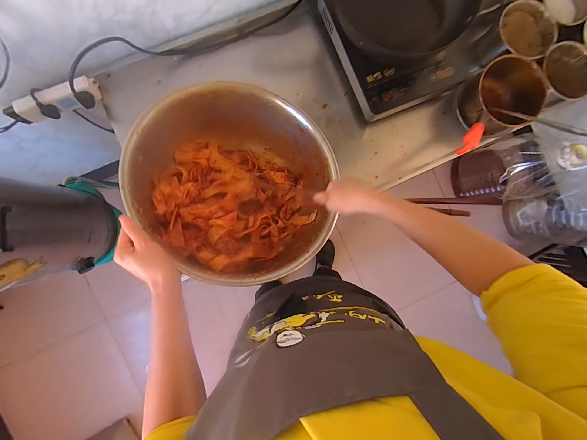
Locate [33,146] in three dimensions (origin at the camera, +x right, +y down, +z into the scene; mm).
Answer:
(-784, -223, 772)

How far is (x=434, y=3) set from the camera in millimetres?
578

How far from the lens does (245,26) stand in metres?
0.659

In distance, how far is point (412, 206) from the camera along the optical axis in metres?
0.350

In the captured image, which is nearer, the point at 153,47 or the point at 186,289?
the point at 153,47

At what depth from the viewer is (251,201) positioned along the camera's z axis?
23.29 inches

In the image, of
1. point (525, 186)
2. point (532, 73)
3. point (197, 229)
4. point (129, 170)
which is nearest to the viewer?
point (129, 170)

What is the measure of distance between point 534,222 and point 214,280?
4.878 ft

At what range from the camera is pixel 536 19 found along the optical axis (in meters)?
0.646

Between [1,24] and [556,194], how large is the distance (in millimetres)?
1839

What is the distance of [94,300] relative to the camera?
1.222 m

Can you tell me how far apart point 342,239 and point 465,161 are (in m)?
0.677

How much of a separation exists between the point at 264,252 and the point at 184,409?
0.299m

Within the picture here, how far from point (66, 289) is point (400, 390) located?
1.555 meters

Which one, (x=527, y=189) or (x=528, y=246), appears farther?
(x=528, y=246)

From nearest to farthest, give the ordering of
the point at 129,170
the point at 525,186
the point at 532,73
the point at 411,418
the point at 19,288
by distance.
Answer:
the point at 411,418
the point at 129,170
the point at 532,73
the point at 525,186
the point at 19,288

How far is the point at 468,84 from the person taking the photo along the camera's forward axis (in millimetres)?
621

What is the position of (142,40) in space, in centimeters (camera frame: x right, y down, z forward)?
(-35.0, -41.6, 59.1)

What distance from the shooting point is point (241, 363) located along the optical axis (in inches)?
11.24

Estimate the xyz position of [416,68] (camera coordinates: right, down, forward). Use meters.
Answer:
(0.289, -0.358, 0.602)

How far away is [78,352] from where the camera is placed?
1337 mm

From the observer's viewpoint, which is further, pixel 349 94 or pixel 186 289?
pixel 186 289

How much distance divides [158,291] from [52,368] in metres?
1.522
